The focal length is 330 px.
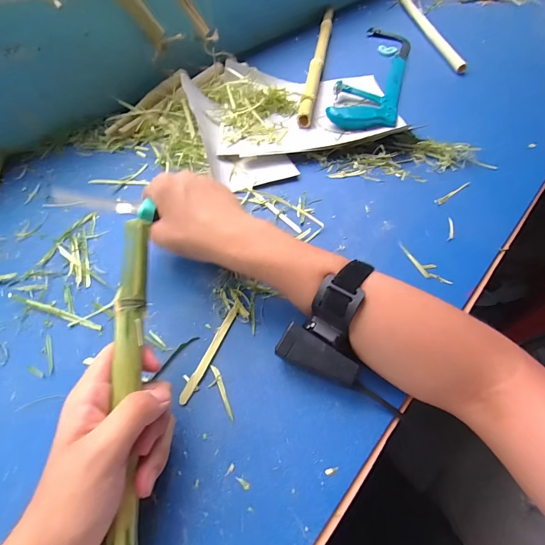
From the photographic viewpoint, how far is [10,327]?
324 millimetres

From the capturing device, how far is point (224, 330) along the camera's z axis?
0.32 m

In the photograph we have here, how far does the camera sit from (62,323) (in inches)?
12.88

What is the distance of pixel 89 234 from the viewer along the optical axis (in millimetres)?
395

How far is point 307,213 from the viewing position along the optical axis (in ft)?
1.36

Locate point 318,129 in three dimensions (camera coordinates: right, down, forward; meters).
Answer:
(0.072, -0.223, 0.516)

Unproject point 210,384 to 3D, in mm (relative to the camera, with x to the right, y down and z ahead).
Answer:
(-56, 100, 294)

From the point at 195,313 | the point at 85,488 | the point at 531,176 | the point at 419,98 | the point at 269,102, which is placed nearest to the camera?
the point at 85,488

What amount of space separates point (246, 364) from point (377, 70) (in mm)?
614

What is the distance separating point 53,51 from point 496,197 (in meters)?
0.63

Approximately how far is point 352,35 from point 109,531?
0.91 m

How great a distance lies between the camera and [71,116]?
508 millimetres

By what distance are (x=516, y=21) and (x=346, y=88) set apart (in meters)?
0.55

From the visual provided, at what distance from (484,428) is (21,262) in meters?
0.48

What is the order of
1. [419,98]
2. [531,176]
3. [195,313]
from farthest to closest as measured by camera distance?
[419,98], [531,176], [195,313]

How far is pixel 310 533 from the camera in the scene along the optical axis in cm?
23.3

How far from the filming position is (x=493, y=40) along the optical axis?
708mm

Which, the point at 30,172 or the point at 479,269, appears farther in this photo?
the point at 30,172

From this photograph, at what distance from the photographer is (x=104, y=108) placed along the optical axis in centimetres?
54.2

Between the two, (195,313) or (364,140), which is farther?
(364,140)

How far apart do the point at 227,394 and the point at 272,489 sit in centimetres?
8.0

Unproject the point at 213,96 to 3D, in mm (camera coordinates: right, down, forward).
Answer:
(-97, -289, 540)

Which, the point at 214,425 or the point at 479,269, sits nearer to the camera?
the point at 214,425
